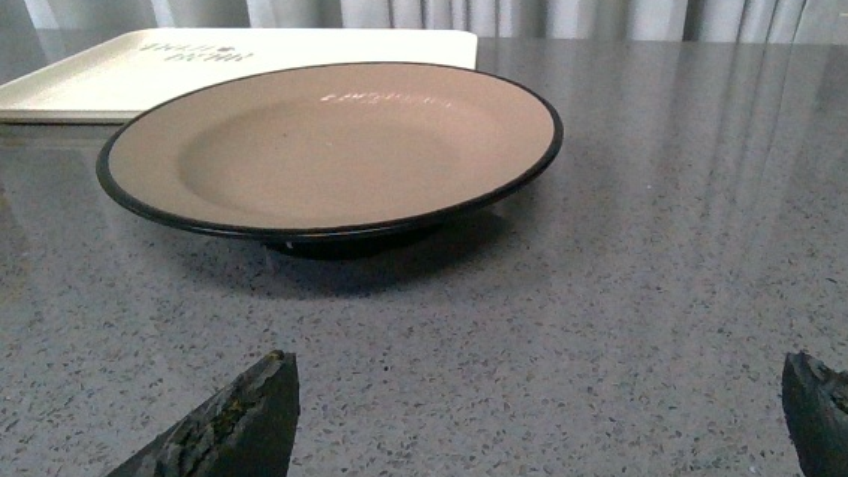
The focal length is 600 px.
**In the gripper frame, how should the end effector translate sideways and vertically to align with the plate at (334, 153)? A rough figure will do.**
left by 9 centimeters, down by 6 centimeters

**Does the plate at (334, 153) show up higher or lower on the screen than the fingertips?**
higher

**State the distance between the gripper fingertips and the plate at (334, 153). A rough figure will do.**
28 centimeters

